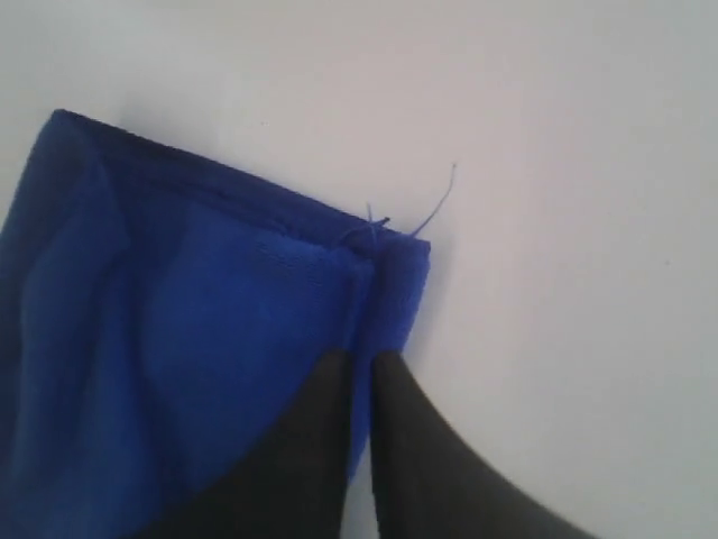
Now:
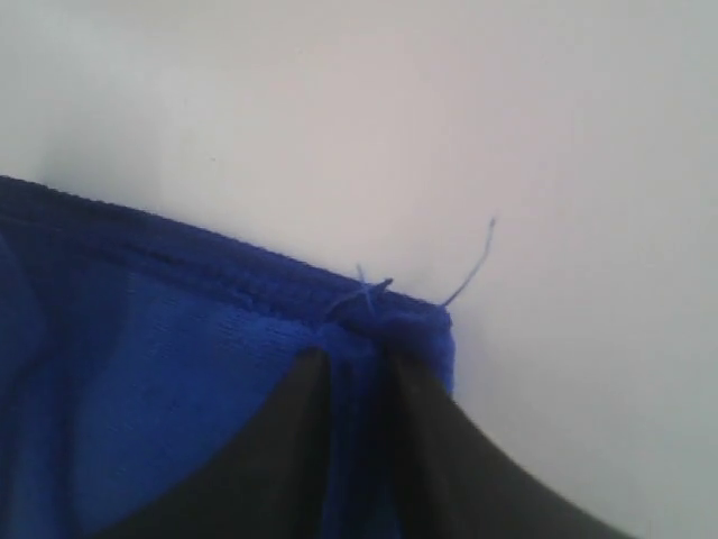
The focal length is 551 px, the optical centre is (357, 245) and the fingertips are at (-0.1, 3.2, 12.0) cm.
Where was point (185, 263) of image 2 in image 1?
[235, 198]
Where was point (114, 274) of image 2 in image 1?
[180, 204]
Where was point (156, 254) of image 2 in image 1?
[212, 190]
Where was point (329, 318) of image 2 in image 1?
[341, 243]
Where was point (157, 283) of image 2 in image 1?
[214, 208]
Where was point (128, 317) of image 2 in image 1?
[190, 231]
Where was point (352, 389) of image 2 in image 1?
[355, 294]
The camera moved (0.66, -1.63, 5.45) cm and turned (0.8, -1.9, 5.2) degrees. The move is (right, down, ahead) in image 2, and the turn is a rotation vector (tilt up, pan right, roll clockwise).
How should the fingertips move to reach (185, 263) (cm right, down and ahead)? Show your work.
In image 1: (235, 198)
Lens distortion: small
With the camera's turn undone = (235, 198) rotated by (-0.8, 1.9, -5.2) degrees = (251, 216)
Disparity in x = 251 - 185 = 66 px
Pixels from centre = 251 - 357 = -106 px
Depth = (focal length * move right - pixels from centre * move ahead) / disparity = (551 * 0.66 - (-106) * 5.45) / 66 = (363.66 - (-577.7)) / 66 = 941.36 / 66 = 14.3 cm
Right of the camera = (x - centre x) * depth / focal length = (185 - 357) * 14.3 / 551 = -4.5 cm
Down from the camera = (y - centre y) * depth / focal length = (263 - 245) * 14.3 / 551 = 0.5 cm
Offset = (right, down, depth) - fingertips = (-4.5, 0.5, 14.3) - (-0.1, 3.2, 12.0) = (-4.4, -2.7, 2.3) cm
Would the fingertips close on that exact spot? no
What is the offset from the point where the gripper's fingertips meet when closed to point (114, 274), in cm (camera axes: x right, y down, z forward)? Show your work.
In image 1: (180, 204)
Lens distortion: small
With the camera's turn undone = (180, 204) rotated by (-0.8, 1.9, -5.2) degrees = (197, 227)
Disparity in x = 197 - 114 = 83 px
Pixels from centre = 197 - 357 = -160 px
Depth = (focal length * move right - pixels from centre * move ahead) / disparity = (551 * 0.66 - (-160) * 5.45) / 83 = (363.66 - (-872)) / 83 = 1235.66 / 83 = 14.9 cm
Right of the camera = (x - centre x) * depth / focal length = (114 - 357) * 14.9 / 551 = -6.6 cm
Down from the camera = (y - centre y) * depth / focal length = (274 - 245) * 14.9 / 551 = 0.8 cm
Offset = (right, down, depth) - fingertips = (-6.6, 0.8, 14.9) - (-0.1, 3.2, 12.0) = (-6.5, -2.4, 2.9) cm
Would the fingertips close on that exact spot? no
